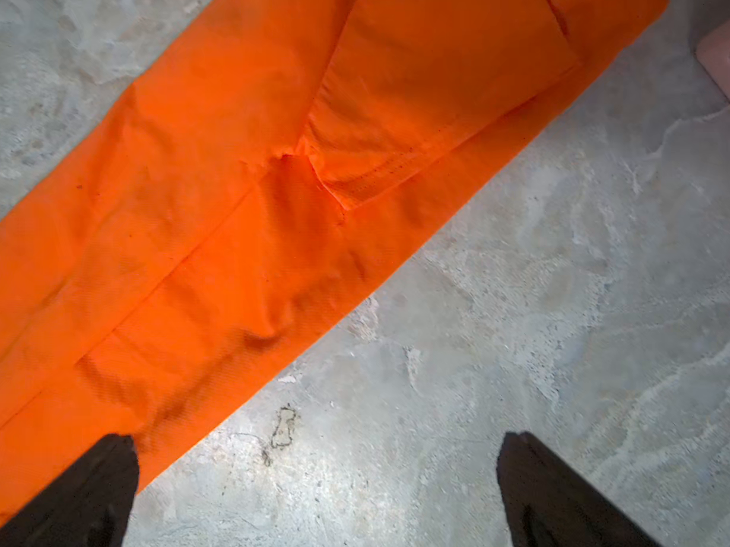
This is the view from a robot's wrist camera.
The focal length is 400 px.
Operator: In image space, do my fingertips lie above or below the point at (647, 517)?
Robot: Above
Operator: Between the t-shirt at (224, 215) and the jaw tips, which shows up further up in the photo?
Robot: The t-shirt at (224, 215)
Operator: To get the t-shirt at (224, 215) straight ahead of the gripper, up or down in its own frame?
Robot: down
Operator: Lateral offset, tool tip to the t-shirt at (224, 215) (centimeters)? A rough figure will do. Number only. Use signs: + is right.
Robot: -6
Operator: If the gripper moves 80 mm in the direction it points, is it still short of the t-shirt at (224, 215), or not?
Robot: Yes
